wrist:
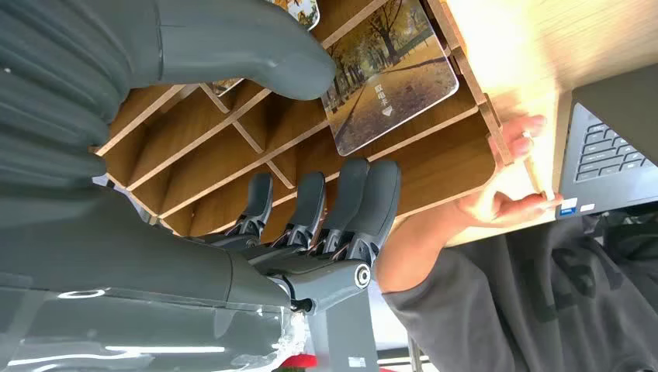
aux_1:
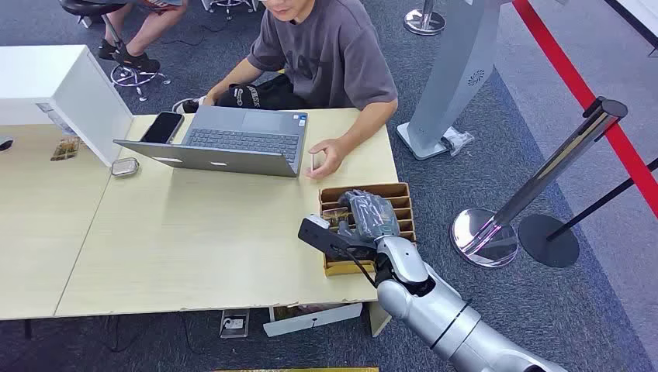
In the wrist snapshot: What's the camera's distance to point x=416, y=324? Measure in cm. 50.1 centimeters
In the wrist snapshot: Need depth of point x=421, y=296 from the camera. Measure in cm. 50.1 centimeters
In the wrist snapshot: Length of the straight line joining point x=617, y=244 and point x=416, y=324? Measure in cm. 49.3 centimeters
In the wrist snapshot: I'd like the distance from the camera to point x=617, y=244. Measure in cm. 67.0 centimeters
